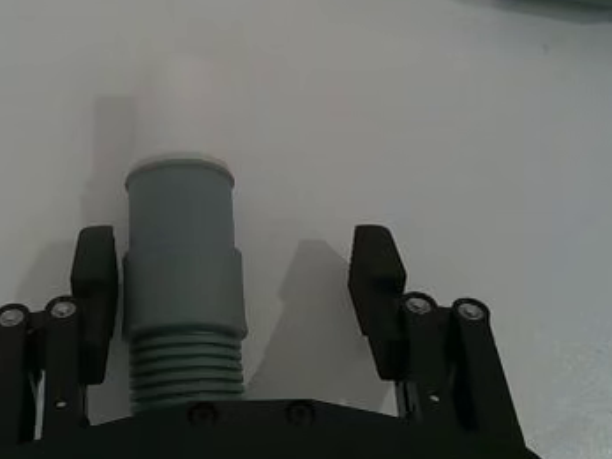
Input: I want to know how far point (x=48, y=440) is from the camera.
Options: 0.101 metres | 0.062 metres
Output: 0.101 metres
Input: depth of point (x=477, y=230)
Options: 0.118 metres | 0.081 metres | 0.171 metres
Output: 0.171 metres
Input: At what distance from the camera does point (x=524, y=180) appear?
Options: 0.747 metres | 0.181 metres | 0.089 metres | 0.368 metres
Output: 0.181 metres
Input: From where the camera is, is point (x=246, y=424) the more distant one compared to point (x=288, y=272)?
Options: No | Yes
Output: No
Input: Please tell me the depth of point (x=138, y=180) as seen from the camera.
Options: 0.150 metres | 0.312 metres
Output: 0.150 metres
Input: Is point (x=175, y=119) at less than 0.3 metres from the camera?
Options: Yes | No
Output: Yes
